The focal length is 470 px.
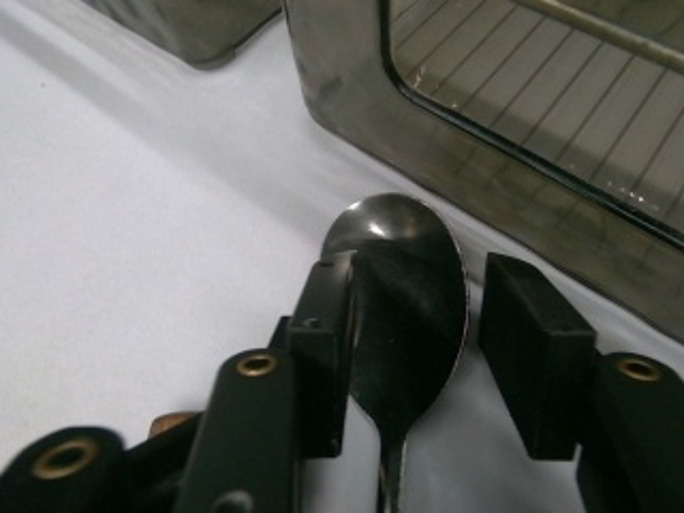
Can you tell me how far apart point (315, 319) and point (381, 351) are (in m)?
0.021

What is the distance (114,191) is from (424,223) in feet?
0.310

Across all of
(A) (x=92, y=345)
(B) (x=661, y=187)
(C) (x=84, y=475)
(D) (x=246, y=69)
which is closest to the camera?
(C) (x=84, y=475)

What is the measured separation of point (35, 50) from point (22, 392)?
4.84 inches

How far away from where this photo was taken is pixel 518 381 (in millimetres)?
75

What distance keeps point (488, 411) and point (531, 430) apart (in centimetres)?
3.0

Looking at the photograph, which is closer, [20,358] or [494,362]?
[494,362]

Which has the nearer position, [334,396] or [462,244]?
[334,396]

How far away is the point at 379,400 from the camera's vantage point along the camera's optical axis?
8.5 centimetres

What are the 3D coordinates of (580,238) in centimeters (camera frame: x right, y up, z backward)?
(5.1, 0.4, -9.6)

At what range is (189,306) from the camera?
119 mm

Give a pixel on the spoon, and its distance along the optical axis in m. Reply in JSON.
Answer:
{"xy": [407, 311], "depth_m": 0.089}

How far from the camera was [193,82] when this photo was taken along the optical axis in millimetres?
154

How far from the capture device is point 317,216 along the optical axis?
4.99 inches

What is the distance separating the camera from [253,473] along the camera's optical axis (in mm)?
49

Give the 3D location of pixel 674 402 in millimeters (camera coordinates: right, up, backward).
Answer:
(43, -19, -57)

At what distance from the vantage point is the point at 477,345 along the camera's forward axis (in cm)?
9.0

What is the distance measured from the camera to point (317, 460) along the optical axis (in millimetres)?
99
